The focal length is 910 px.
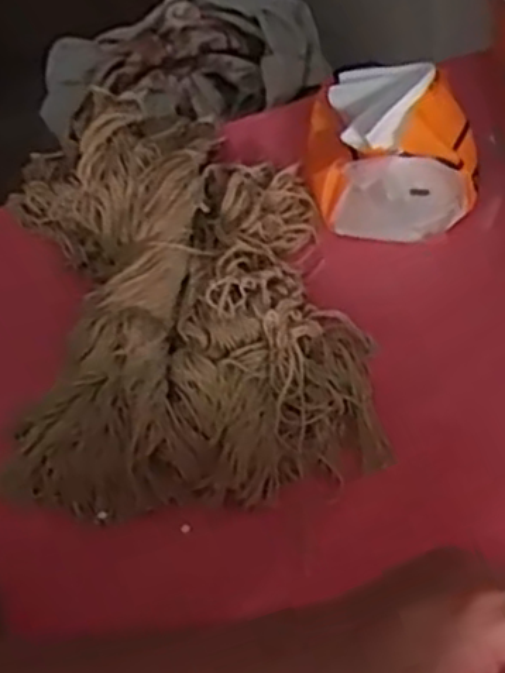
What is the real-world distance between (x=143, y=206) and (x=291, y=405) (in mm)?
193

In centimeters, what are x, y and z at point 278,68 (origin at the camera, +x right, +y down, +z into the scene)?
(3.9, -35.2, 127.1)

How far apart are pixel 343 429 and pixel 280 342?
2.57 inches

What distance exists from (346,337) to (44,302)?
23.9 cm

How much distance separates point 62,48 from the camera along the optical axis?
1421mm

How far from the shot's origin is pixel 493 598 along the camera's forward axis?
1.153ft

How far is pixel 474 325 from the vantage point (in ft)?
1.990

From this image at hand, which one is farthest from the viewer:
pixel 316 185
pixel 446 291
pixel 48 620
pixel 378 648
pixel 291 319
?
pixel 316 185

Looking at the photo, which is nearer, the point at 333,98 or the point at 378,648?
the point at 378,648

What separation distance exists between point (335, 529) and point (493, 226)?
0.852 ft

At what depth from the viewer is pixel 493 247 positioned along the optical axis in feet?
2.068

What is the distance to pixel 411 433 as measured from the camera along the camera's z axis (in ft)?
1.940

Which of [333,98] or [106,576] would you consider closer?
[106,576]

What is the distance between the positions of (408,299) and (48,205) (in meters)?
0.283

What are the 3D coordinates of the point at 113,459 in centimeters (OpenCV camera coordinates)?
(-8.3, 7.4, 55.5)

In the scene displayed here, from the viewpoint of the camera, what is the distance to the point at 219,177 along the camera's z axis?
0.708m

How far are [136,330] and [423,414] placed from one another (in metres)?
0.192

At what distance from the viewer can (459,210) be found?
652 millimetres

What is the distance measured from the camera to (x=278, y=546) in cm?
50.5

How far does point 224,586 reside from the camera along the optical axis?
499 mm

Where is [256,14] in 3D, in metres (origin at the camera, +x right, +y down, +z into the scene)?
(0.009, -0.402, 1.225)

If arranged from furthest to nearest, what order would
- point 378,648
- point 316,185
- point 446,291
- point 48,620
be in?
point 316,185 > point 446,291 > point 48,620 > point 378,648

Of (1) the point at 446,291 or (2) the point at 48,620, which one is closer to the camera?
(2) the point at 48,620
